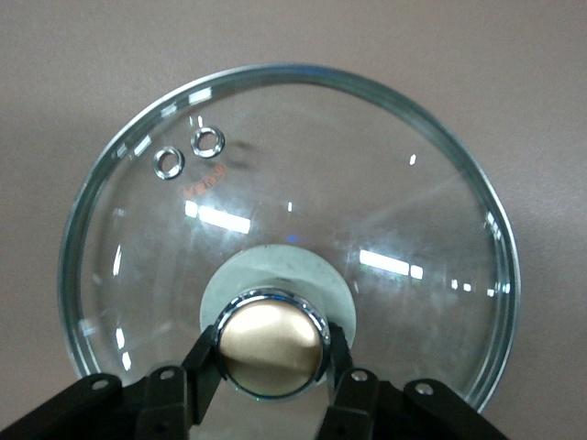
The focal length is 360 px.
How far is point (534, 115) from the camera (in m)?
0.180
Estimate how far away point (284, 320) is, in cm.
13.9
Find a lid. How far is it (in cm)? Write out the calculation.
Location: (315, 159)
Edge pixels: (71, 214), (514, 245)
Size in the image = sqrt((514 - 71)^2 + (245 - 214)^2) = 444 px
True size: about 24.1 cm
Distance from the camera = focal length * true size / size in the image = 360 * 24.1 / 444 = 19.5 cm
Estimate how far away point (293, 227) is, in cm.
19.4
